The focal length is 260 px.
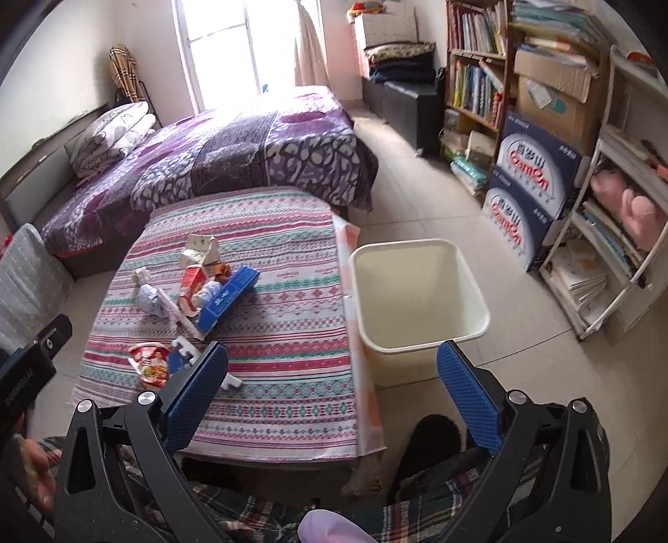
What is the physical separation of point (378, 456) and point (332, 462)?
7.6 centimetres

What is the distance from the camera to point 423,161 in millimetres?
1276

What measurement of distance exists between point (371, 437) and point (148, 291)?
0.458m

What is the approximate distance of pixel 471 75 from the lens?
0.777 meters

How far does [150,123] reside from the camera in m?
1.443

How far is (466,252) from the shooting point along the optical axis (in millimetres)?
809

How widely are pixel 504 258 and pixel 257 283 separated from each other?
0.814m

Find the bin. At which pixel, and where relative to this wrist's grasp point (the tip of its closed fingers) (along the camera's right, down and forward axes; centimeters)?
(418,301), offset (20.3, 3.3, 47.4)

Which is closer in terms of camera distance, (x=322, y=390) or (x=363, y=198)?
(x=322, y=390)

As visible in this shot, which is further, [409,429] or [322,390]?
[409,429]

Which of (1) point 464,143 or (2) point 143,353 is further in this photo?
(1) point 464,143

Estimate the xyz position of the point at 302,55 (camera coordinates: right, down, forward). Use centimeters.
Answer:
(-29.5, -202.3, 175.2)

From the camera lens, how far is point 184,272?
0.491 meters

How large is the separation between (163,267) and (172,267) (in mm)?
31

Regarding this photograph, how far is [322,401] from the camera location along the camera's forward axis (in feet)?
1.010

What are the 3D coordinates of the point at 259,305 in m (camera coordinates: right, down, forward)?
(-0.126, 0.054, 0.421)

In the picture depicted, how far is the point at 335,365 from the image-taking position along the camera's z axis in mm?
339

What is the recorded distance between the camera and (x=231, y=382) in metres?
0.318
